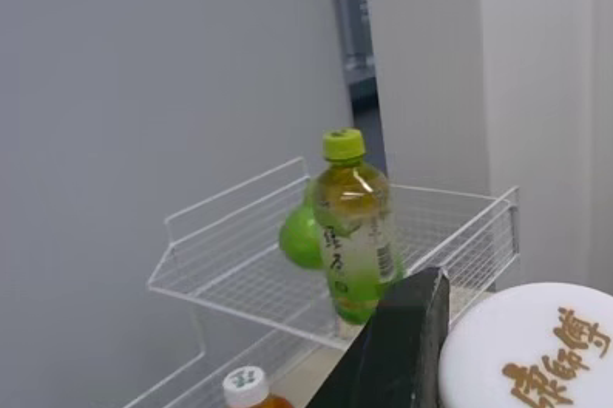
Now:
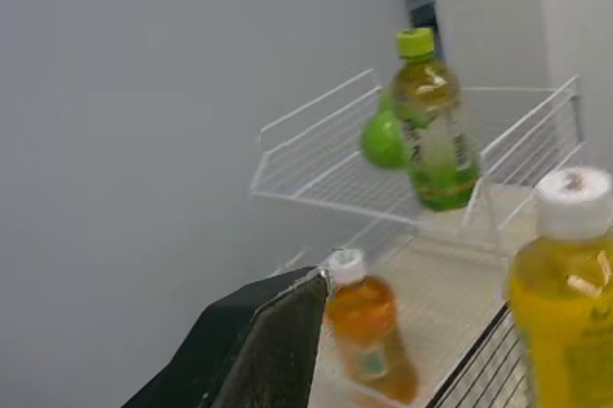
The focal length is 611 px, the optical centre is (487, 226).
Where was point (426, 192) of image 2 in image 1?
[344, 303]
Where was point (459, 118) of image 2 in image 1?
[385, 228]
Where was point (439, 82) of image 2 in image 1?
[366, 189]
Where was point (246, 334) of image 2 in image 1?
on the gripper
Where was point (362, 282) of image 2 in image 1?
[261, 405]
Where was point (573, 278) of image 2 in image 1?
out of view
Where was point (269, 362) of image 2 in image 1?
on the gripper
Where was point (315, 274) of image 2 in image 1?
on the gripper
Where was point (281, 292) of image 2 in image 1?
on the gripper
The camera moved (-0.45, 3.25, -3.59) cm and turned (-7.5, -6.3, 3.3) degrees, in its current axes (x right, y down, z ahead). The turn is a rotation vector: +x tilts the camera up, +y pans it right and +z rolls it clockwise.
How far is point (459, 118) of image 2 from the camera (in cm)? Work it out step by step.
In image 1: (385, 228)
Lens distortion: small
Corrected for the turn = (385, 228) rotated by (7.5, 6.3, -3.3) degrees = (451, 152)
Parallax in y = 152 - 118 = 34 px
Pixels from centre = 152 - 226 = -74 px
Depth = (focal length × move down - pixels from centre × move ahead) / parallax = (611 × 3.25 - (-74) × (-3.59)) / 34 = (1985.75 - 265.66) / 34 = 1720.09 / 34 = 50.6 cm
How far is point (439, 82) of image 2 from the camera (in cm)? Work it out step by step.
In image 1: (366, 189)
Lens distortion: small
Corrected for the turn = (366, 189) rotated by (7.5, 6.3, -3.3) degrees = (429, 114)
Parallax in y = 114 - 82 = 32 px
Pixels from centre = 114 - 226 = -112 px
Depth = (focal length × move down - pixels from centre × move ahead) / parallax = (611 × 3.25 - (-112) × (-3.59)) / 32 = (1985.75 - 402.08) / 32 = 1583.67 / 32 = 49.5 cm
